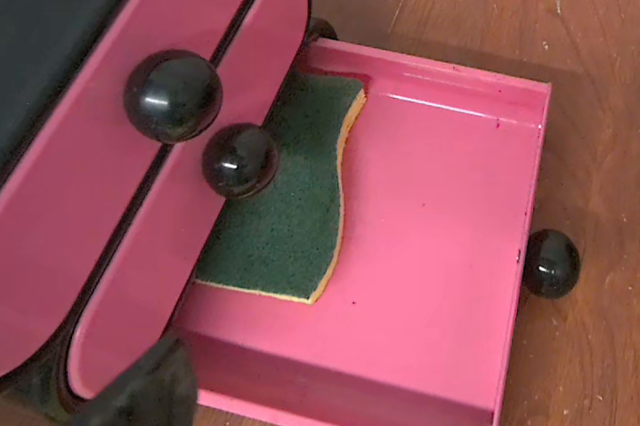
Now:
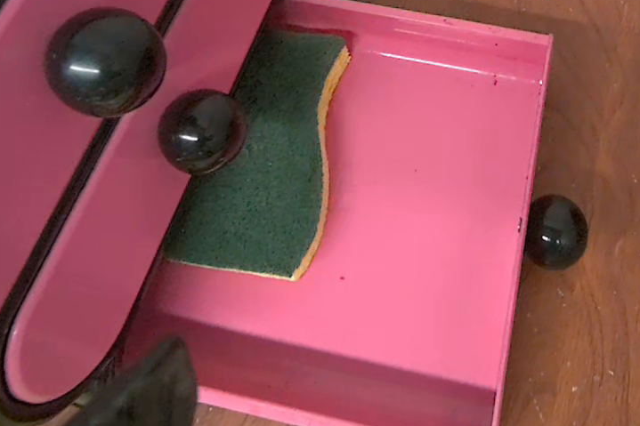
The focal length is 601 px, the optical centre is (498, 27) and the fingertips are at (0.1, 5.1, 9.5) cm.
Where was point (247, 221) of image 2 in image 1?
[269, 246]
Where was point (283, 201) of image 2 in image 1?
[303, 229]
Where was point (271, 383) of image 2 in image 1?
[288, 397]
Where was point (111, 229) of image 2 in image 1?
[156, 247]
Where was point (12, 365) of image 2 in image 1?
[73, 361]
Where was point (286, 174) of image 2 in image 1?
[306, 204]
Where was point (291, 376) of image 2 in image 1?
[306, 391]
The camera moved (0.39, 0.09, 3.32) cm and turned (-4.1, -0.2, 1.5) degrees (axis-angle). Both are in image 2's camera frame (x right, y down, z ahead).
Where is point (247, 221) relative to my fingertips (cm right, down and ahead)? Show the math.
Match in image 1: (269, 246)
Lens distortion: small
Without the rotation = (269, 246) rotated by (4.1, 0.2, -1.5) degrees = (282, 204)
Parallax in x = 282 - 247 = 35 px
Pixels from centre = 282 - 498 = -216 px
Depth = (focal length * move right - pixels from centre * move ahead) / parallax = (601 * 0.39 - (-216) * 3.32) / 35 = (234.39 - (-717.12)) / 35 = 951.51 / 35 = 27.2 cm
Right of the camera ~ -11.4 cm
Down from the camera ~ 8.2 cm
Offset = (right, down, depth) - fingertips = (-11.4, 8.2, 27.2) - (0.1, 5.1, 9.5) = (-11.5, 3.1, 17.7) cm
Would closing now pinch that exact spot? no
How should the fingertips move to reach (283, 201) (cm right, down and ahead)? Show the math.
Match in image 1: (303, 229)
Lens distortion: small
Without the rotation = (303, 229) rotated by (4.1, 0.2, -1.5) degrees = (314, 187)
Parallax in x = 314 - 283 = 31 px
Pixels from centre = 314 - 498 = -184 px
Depth = (focal length * move right - pixels from centre * move ahead) / parallax = (601 * 0.39 - (-184) * 3.32) / 31 = (234.39 - (-610.88)) / 31 = 845.27 / 31 = 27.3 cm
Right of the camera ~ -9.7 cm
Down from the camera ~ 7.4 cm
Offset = (right, down, depth) - fingertips = (-9.7, 7.4, 27.3) - (0.1, 5.1, 9.5) = (-9.8, 2.3, 17.8) cm
Would closing now pinch that exact spot? no
